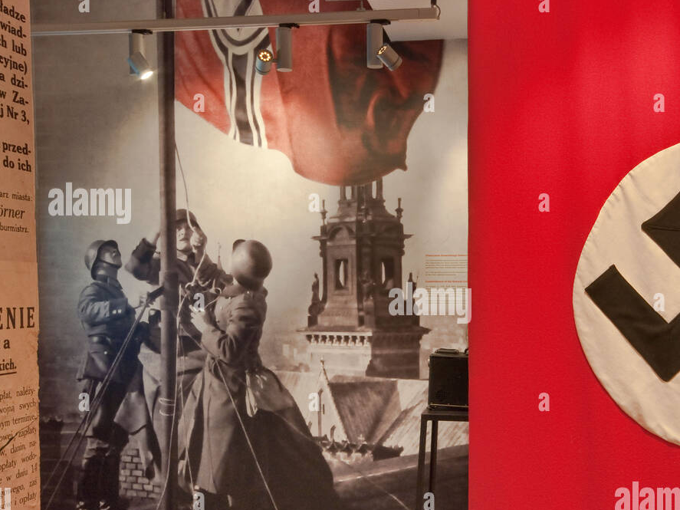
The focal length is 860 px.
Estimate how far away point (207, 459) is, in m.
3.993
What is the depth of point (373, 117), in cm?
385.1
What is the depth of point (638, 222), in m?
2.334
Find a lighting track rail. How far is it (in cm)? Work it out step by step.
Position in the image: (239, 23)
Endpoints: (32, 29), (439, 14)
Size in pixels = √((439 − 32)² + (29 − 14)²) = 407 px
Physical size ≈ 151.6 cm
Distance from the camera = focal length × physical size / size in pixels = 860 × 151.6 / 407 = 320.3 cm
